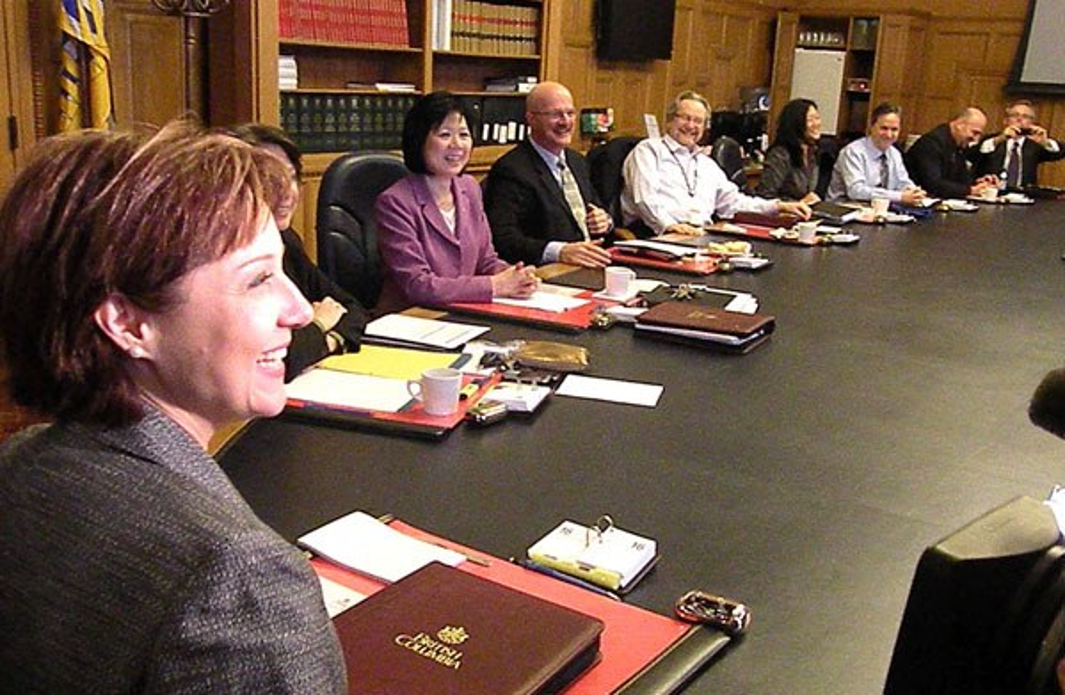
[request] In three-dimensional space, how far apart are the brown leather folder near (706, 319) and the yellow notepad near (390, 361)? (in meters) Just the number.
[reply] 0.724
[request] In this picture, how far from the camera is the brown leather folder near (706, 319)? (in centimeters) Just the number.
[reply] 340.9
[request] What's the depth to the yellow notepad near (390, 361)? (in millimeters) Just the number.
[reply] 3065
